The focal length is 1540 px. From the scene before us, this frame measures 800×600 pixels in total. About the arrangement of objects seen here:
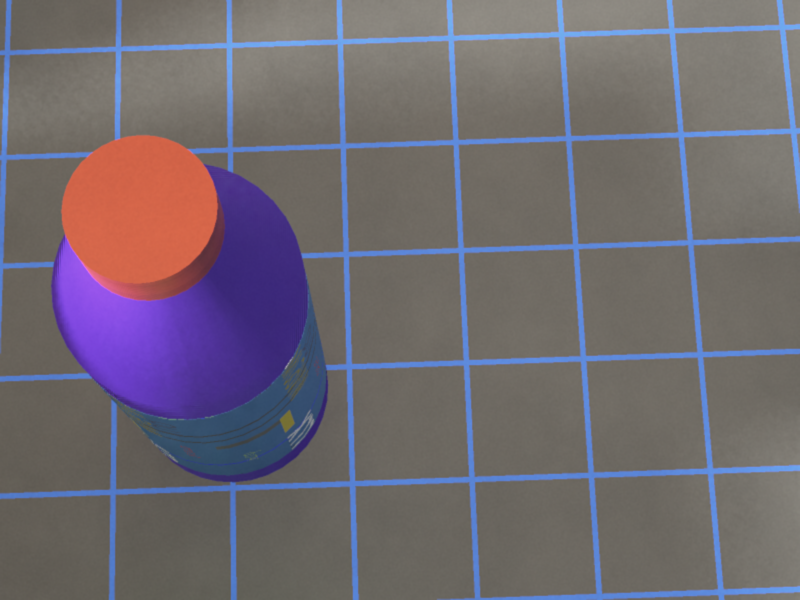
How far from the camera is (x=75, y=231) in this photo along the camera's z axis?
11.62 inches

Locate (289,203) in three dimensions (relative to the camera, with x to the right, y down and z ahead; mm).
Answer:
(-34, -30, 479)

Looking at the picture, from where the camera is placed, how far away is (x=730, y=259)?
1.556 feet

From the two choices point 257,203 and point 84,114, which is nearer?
point 257,203

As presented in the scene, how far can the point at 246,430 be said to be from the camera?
0.385 m

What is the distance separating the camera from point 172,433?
37.8 cm

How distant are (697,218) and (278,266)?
185 mm

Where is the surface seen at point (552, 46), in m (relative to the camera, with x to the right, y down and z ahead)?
(0.049, -0.081, 0.492)

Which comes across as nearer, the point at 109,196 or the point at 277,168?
the point at 109,196

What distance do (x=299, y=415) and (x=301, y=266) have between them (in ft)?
0.256

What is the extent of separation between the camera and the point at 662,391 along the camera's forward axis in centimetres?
46.4

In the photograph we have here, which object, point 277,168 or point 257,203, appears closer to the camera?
point 257,203

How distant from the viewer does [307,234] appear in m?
0.476

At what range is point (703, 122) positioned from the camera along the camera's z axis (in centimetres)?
48.6

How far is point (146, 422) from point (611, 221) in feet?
0.567

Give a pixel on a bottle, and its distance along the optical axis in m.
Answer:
(190, 308), 0.316 m

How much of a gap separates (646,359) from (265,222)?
169mm

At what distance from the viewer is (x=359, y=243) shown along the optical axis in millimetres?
475
